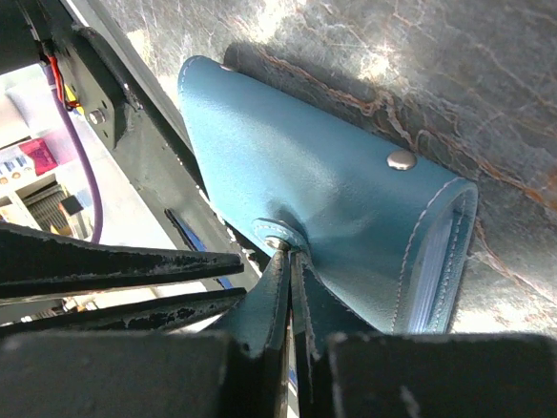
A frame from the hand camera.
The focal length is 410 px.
Checking the surface at (433, 76) against the surface at (404, 324), the farther from the camera turns out to be the surface at (404, 324).
The real-world distance between the surface at (554, 266) and the surface at (232, 95) is approximately 0.101 m.
Measured from the camera, the surface at (316, 99) is 0.123 m away.
Between the surface at (554, 266) and the surface at (232, 95), the lens is nearest to the surface at (554, 266).
The nearer to the camera, of the surface at (379, 157) and the surface at (10, 261), is the surface at (10, 261).
Going straight from the surface at (10, 261) to the surface at (316, 99) covers 0.087 m.
